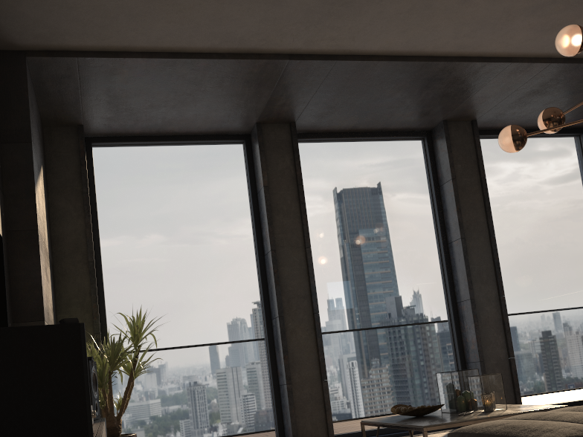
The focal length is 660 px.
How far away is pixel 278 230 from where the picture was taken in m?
5.99

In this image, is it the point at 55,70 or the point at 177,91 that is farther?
the point at 177,91

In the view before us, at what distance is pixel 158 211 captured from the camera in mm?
6016

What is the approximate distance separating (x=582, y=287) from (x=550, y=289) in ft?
1.29

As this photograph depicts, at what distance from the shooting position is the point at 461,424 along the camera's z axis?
353 cm

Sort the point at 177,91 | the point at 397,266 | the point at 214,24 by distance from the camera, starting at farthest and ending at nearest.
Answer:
1. the point at 397,266
2. the point at 177,91
3. the point at 214,24

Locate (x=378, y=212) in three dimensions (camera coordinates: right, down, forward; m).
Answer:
(0.87, -0.06, 6.61)

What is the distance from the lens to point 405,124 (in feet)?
22.0

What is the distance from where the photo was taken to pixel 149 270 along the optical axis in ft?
19.2

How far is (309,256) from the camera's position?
598cm

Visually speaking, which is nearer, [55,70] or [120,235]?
[55,70]

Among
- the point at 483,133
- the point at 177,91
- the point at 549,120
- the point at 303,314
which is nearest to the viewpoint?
the point at 549,120

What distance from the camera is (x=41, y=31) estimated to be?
4385 mm

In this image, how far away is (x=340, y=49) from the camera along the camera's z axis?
5.15 meters

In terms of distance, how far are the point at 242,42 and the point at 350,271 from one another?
8.19ft

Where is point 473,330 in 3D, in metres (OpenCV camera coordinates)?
(1.74, 1.07, 6.26)

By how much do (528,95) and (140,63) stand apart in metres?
3.64

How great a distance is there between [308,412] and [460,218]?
243cm

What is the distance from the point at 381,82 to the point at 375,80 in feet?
0.27

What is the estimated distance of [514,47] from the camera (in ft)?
18.0

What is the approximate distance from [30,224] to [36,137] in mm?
891

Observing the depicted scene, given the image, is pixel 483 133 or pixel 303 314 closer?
pixel 303 314

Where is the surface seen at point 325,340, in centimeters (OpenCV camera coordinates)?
(32, 114, 612)
